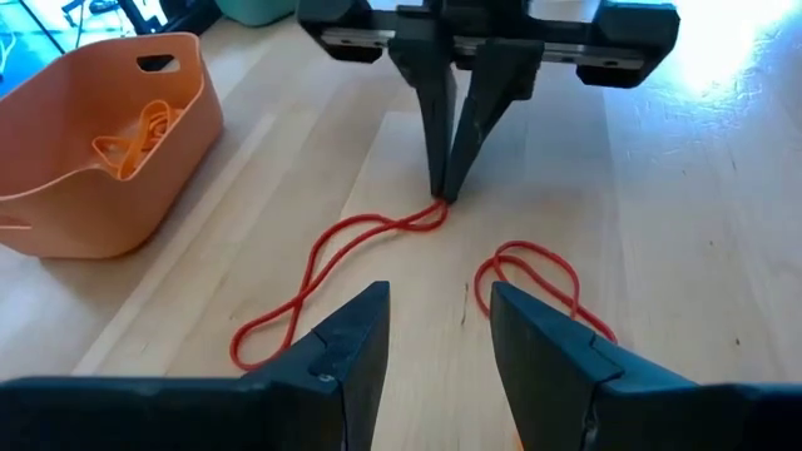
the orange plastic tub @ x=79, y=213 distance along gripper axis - 8.1 centimetres
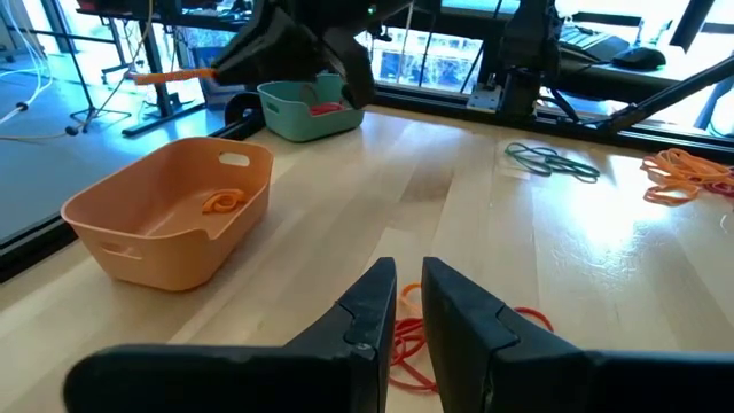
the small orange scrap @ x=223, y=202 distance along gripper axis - 24.1 centimetres
